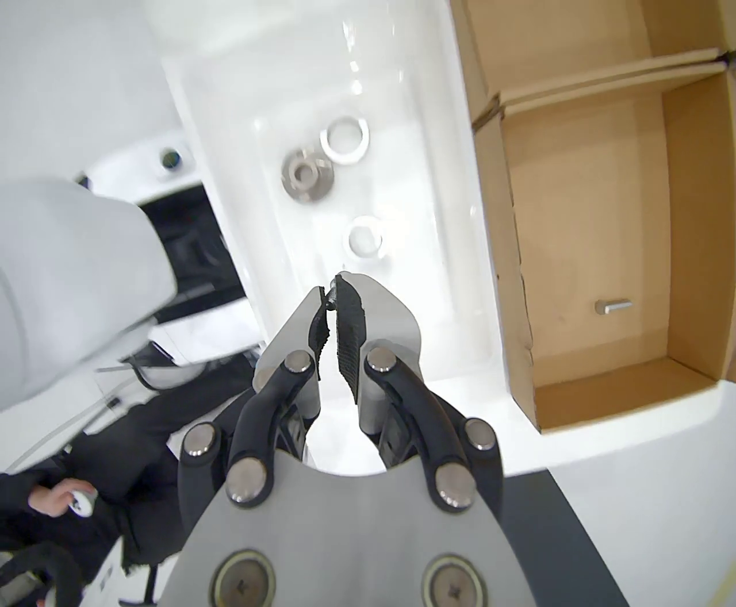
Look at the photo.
Operator: How far does the camera sit from the spot at pixel [567, 444]?
Robot: around 14.1 in
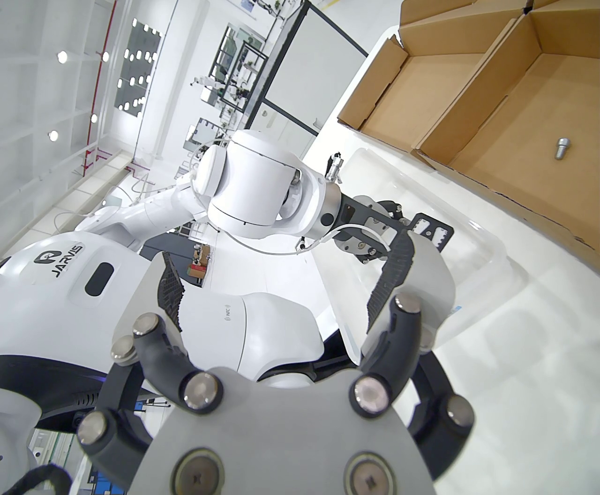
Operator: How far does the camera sit from the spot at pixel [259, 140]?
Robot: around 8.1 in
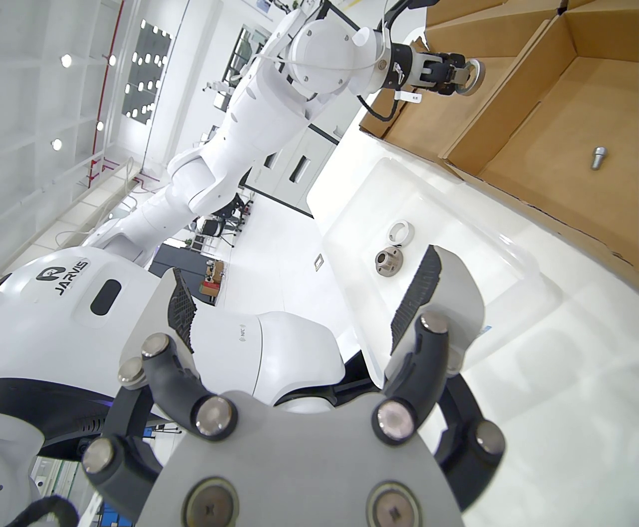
Operator: How far does the camera sit from the spot at pixel [274, 246]?
Robot: around 133.8 in
